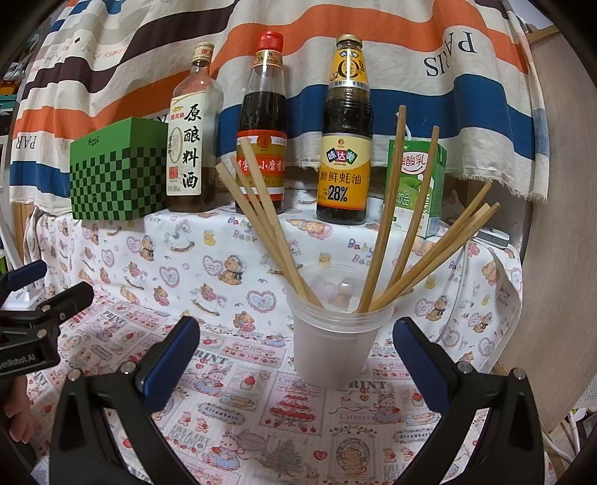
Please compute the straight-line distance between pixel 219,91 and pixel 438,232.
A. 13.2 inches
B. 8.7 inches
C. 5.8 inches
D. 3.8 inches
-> A
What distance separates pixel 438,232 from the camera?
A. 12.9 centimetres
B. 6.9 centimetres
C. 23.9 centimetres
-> C
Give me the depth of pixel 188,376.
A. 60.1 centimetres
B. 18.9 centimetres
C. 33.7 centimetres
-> B
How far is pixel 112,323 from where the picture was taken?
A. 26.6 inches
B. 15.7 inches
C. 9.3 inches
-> C
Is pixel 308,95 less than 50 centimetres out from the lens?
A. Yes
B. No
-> A
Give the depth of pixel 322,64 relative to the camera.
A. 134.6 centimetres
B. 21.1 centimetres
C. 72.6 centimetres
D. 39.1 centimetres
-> B
